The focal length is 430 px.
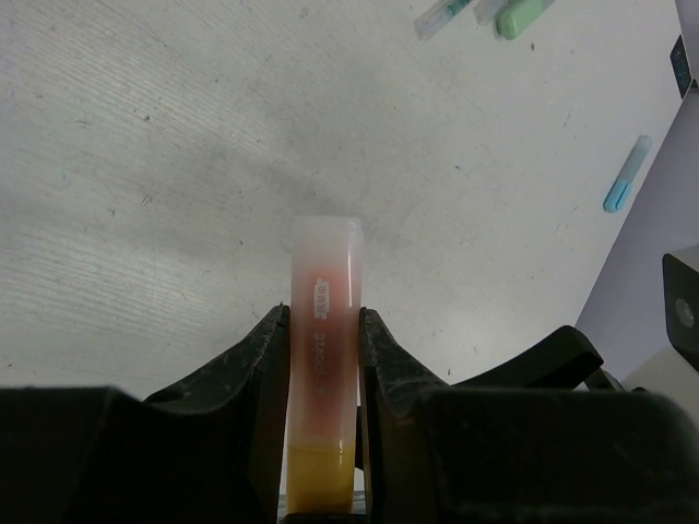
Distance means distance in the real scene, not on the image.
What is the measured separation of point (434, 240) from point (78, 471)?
0.39m

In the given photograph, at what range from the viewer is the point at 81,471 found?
35mm

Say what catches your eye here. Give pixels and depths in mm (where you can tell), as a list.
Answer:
- thick translucent orange-pink pen barrel [320, 284]: 140 mm
- pale green cap [523, 16]

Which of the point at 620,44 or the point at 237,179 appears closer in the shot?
the point at 237,179

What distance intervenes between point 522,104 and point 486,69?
6.9 centimetres

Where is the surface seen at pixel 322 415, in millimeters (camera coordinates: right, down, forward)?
(-6, 49, 142)

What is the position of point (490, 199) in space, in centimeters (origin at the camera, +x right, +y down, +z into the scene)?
(15.4, -6.9, 44.0)

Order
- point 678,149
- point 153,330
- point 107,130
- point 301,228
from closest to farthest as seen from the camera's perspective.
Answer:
point 301,228
point 107,130
point 153,330
point 678,149

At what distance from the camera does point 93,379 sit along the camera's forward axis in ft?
0.85

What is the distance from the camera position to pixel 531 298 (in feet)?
1.82

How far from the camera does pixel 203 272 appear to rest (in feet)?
0.92

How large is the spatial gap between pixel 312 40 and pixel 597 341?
641 millimetres

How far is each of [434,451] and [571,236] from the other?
0.61 metres

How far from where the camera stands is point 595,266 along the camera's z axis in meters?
0.65

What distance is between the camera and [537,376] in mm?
160

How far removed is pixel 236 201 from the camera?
0.917ft

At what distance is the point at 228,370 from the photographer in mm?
87

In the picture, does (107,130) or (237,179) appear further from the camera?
(237,179)
